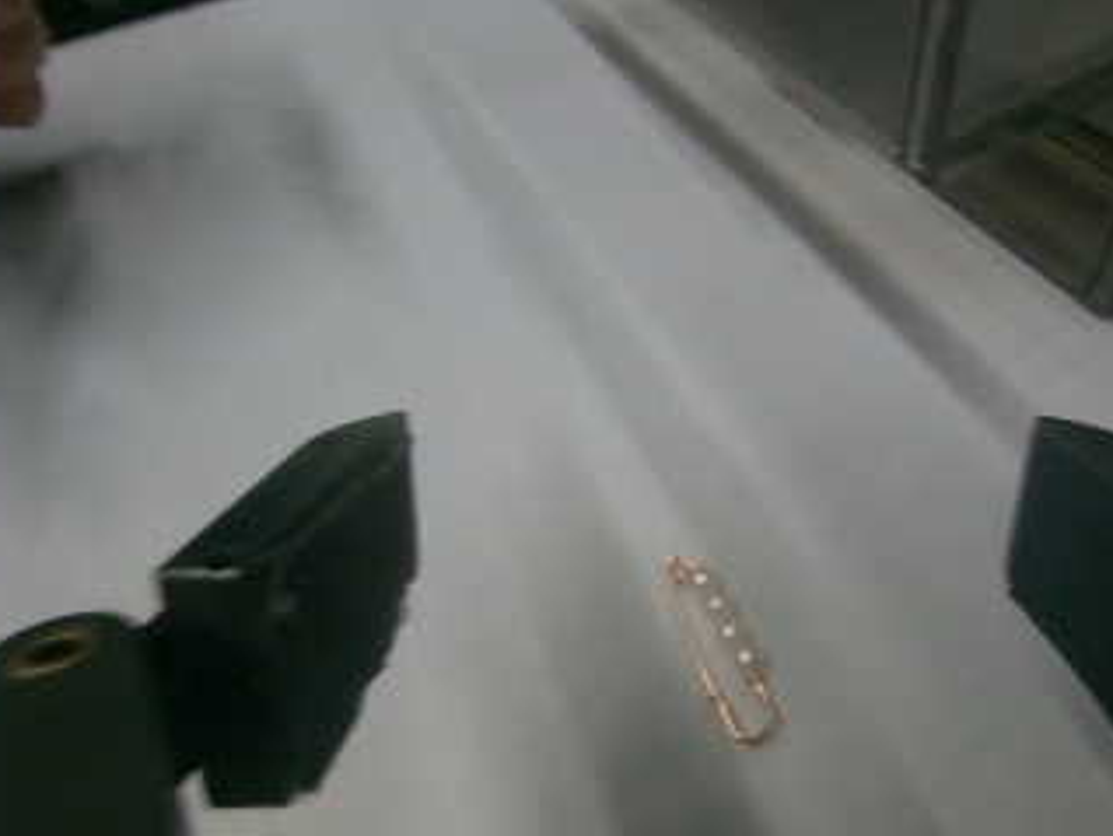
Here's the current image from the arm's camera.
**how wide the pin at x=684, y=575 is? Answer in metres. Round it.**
0.01

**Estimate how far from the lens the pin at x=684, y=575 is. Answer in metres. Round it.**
0.15

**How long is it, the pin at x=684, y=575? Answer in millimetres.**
37

